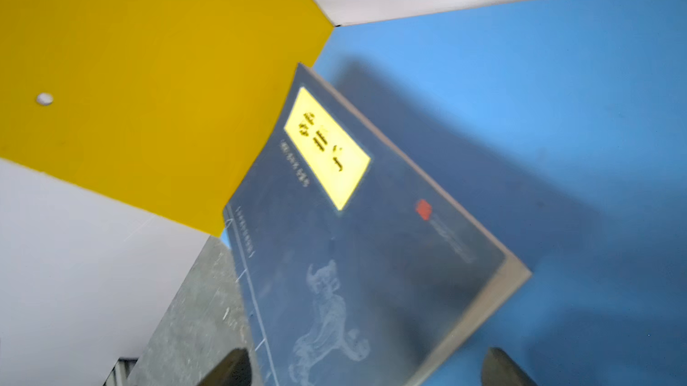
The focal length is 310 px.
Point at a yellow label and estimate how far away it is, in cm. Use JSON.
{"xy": [337, 160], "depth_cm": 17.3}
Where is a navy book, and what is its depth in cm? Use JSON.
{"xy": [374, 274], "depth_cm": 13.3}
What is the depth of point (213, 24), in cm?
20.9
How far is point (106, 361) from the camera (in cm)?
56.8
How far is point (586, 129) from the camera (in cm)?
12.1
